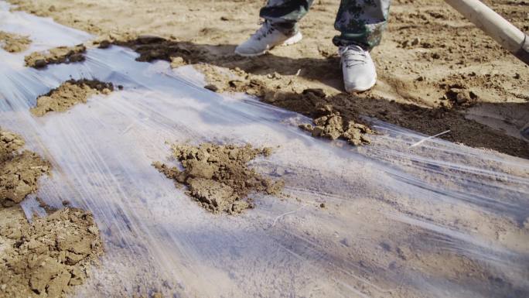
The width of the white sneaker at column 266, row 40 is 0.10 metres.
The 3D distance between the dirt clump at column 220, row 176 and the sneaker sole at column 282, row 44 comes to 0.80 metres.
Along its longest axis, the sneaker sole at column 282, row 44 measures 0.28 metres.
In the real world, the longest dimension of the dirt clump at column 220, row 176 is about 0.34 metres.
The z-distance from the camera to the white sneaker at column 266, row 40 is 1.69 metres.
